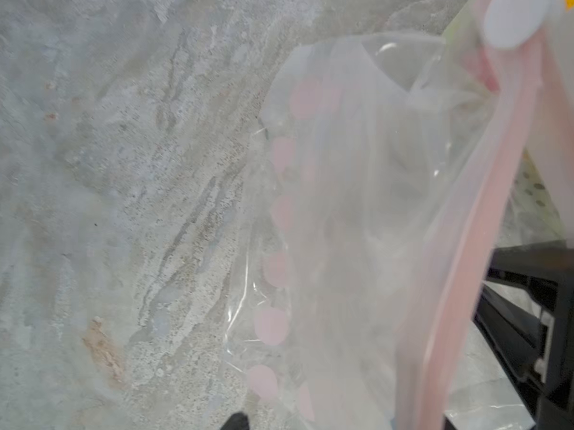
Check which of pixel <53, 364> and pixel <89, 8> is farther from the camera. Return JSON.
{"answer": "pixel <89, 8>"}

What is the distance between the camera and pixel <569, 307>? Give it in inches. Return JSON.
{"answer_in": 3.2}

What's the z-distance of pixel <543, 258> from the camera? Give it in inches. Return JSON.
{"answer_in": 4.0}

is pixel <518, 3> nearer to camera compared to pixel <125, 100>
Return JSON.
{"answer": true}

